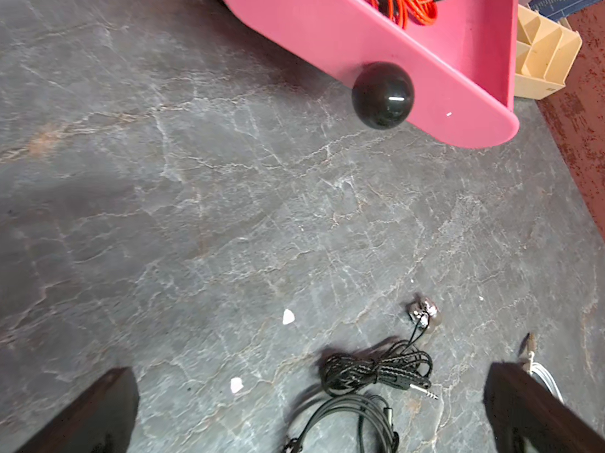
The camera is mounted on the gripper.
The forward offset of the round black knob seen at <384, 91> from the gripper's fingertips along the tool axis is 107 mm.
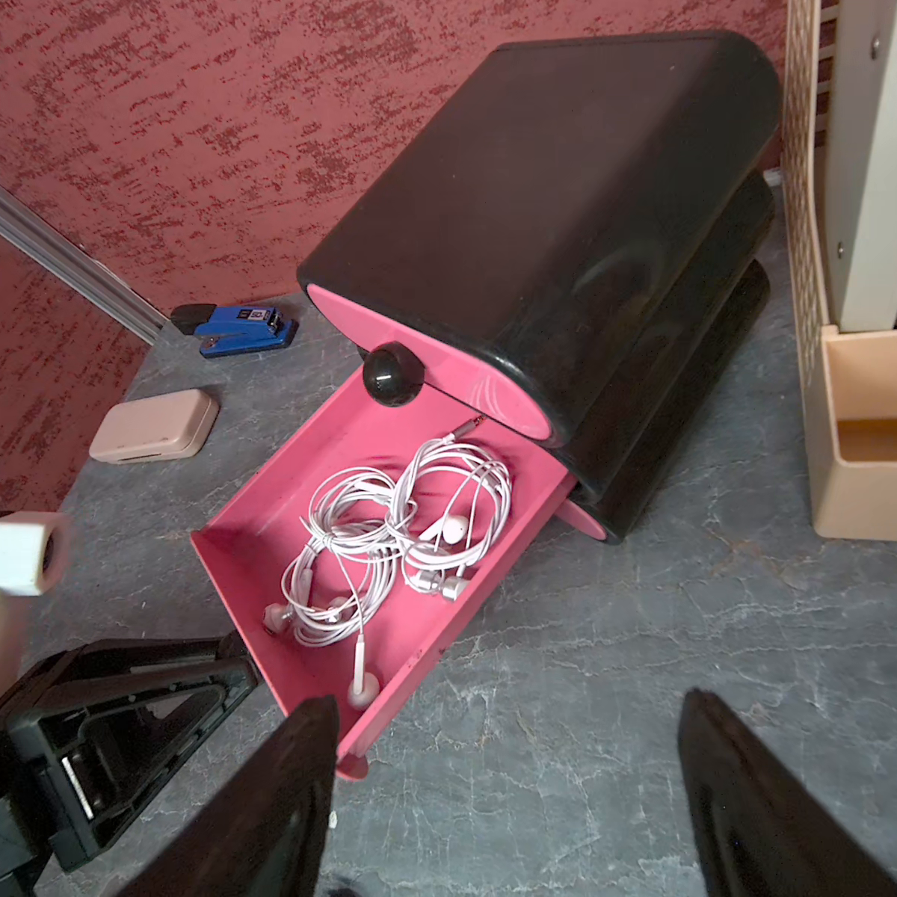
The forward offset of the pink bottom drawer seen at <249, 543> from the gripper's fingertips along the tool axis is 224 mm.
